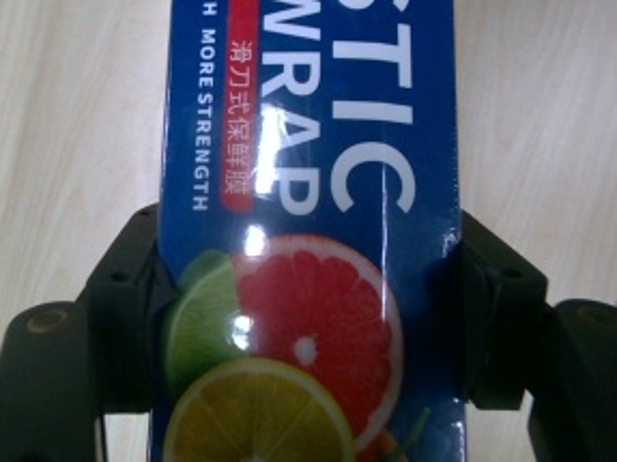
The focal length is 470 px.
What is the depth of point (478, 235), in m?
0.085
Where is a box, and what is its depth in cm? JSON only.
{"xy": [310, 209], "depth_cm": 7.9}
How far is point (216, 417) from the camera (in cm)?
7.4
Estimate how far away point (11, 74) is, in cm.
21.3
